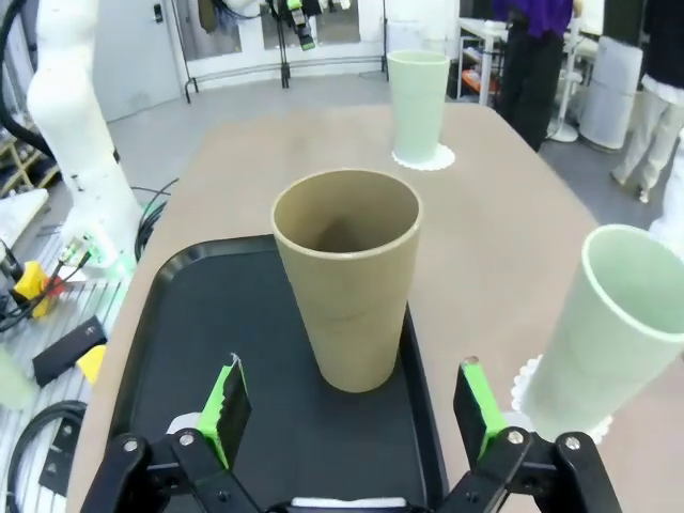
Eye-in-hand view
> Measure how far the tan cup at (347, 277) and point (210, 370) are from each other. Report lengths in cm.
Around 19.4 cm, point to point.
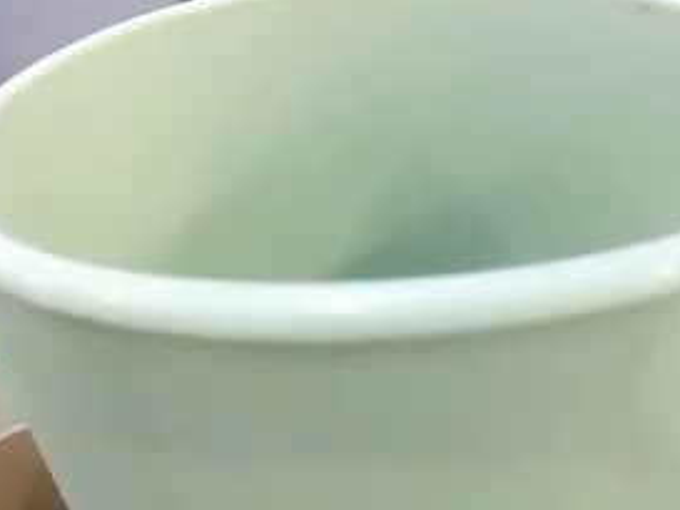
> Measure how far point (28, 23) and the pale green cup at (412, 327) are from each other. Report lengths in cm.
Around 446.9 cm, point to point.
